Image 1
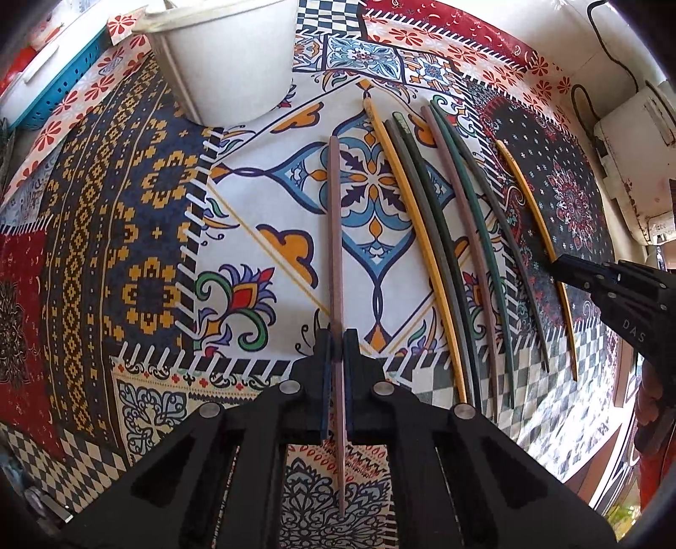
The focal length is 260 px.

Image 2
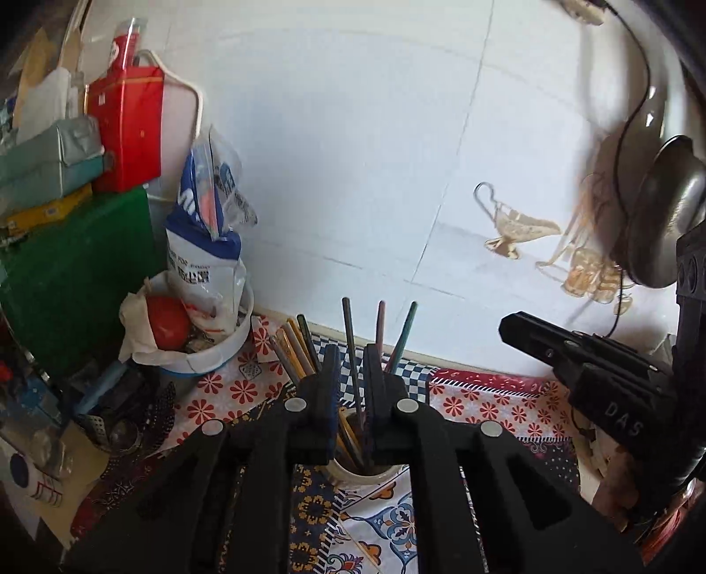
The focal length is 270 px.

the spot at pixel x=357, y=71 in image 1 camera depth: 16.5 centimeters
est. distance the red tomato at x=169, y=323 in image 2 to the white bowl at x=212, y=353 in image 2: 6.9 centimeters
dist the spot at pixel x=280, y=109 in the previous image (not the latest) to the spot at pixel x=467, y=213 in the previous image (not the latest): 14.3 centimeters
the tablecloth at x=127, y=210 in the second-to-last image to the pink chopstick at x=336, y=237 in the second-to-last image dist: 13.5 centimeters
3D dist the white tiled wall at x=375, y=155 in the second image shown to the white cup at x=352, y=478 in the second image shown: 34.6 centimeters
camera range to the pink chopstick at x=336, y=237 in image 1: 13.8 centimeters
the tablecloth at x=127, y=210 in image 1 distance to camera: 12.1 centimeters
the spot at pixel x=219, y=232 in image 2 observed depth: 22.0 centimeters
